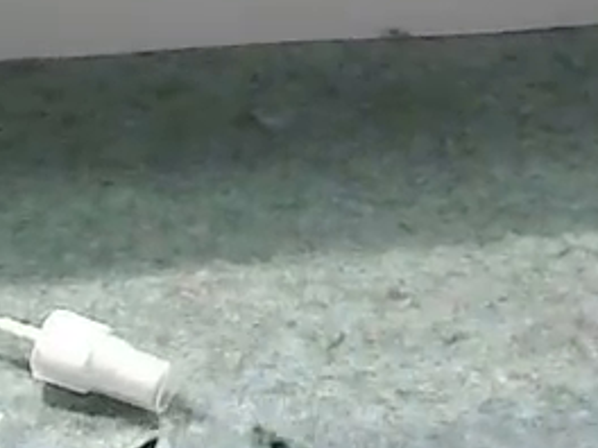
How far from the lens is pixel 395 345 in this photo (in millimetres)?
342

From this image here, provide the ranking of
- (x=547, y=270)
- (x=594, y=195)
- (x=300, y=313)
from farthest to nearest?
(x=594, y=195), (x=547, y=270), (x=300, y=313)

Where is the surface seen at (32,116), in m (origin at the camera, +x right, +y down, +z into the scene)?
(-0.115, -0.047, 0.440)

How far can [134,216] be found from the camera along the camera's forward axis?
388mm

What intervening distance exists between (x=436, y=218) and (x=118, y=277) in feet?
0.41

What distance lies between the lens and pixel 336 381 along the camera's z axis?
0.33 meters

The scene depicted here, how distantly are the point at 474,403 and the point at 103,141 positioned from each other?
7.72 inches

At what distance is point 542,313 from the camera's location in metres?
0.36

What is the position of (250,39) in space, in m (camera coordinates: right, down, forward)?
(-0.024, -0.090, 0.508)

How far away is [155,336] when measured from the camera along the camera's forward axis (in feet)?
1.10

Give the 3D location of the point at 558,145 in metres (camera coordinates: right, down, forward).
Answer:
(0.111, -0.033, 0.451)

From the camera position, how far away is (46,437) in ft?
0.97

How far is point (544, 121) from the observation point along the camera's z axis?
46.7 centimetres

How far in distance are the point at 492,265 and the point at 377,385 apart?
8.1cm

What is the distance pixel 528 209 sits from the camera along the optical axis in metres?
0.41

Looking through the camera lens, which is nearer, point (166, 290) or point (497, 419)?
point (497, 419)

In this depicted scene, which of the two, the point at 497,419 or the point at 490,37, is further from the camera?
the point at 490,37

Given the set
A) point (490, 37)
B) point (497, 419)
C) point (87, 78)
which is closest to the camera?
point (497, 419)

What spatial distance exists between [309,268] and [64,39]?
189 millimetres

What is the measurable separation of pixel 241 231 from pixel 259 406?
0.09 meters

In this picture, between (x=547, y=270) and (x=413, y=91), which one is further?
(x=413, y=91)

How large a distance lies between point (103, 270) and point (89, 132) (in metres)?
0.09

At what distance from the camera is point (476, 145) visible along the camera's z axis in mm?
446
